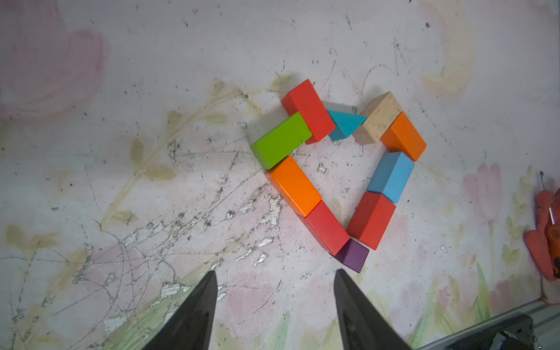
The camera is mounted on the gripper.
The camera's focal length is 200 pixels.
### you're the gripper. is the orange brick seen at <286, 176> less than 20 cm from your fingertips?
yes

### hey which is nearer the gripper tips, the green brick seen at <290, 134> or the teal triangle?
the green brick

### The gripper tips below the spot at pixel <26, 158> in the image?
yes

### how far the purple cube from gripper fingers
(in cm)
17.0 cm

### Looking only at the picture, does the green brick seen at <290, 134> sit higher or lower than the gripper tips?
higher

